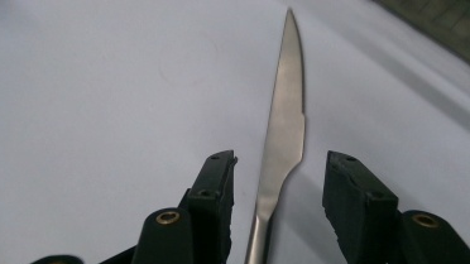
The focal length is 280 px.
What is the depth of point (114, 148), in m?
0.167
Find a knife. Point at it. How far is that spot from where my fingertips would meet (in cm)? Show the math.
Where the fingertips would meet: pixel (274, 167), depth ~ 11.2 cm
Knife: pixel (286, 133), depth ~ 15.3 cm
Forward = object depth - fingertip depth = 15.3 - 11.2 = 4.1 cm
Right of the fingertips ~ 1.0 cm
Down from the fingertips ~ -1.7 cm
Total distance = sqrt(forward**2 + right**2 + down**2) = sqrt(4.1**2 + 1.0**2 + (-1.7)**2) = 4.5 cm
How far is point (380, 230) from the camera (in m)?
0.070
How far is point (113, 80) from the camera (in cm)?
18.0
